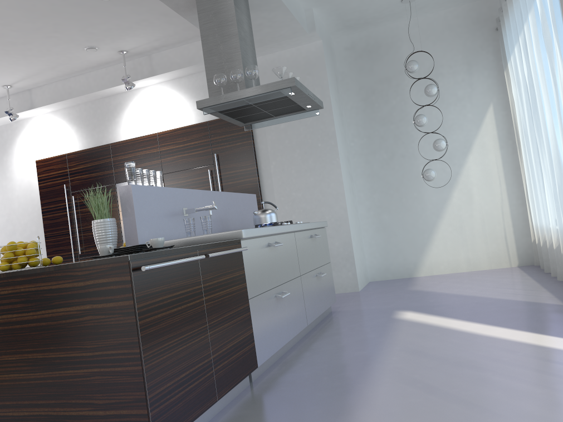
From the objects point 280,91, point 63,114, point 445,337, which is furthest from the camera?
point 63,114

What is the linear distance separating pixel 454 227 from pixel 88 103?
18.3ft

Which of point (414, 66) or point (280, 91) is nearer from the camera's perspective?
point (280, 91)

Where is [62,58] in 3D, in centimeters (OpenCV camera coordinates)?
(-285, -199, 640)

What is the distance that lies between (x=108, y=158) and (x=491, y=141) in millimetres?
5317

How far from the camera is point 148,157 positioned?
700 cm

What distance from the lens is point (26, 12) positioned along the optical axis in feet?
16.8

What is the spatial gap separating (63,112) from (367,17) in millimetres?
4703

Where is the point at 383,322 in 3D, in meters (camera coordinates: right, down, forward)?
(0.85, 0.93, 4.10)

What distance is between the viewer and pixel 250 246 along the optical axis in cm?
306

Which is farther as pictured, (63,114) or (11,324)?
(63,114)

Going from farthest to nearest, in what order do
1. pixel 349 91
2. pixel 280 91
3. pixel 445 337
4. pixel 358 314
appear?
pixel 349 91
pixel 358 314
pixel 280 91
pixel 445 337

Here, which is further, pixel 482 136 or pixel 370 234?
pixel 370 234

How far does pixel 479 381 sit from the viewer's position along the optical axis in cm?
243

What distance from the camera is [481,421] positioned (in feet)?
6.46

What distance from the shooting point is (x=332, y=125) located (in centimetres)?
622

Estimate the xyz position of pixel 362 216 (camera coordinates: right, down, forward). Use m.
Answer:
(1.15, 0.07, 6.97)

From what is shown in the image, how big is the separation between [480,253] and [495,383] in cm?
442

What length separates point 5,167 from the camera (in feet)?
25.9

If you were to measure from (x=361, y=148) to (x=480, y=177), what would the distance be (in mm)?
1616

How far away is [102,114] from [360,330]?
208 inches

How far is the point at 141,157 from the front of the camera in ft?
23.1

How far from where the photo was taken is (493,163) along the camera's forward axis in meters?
6.43
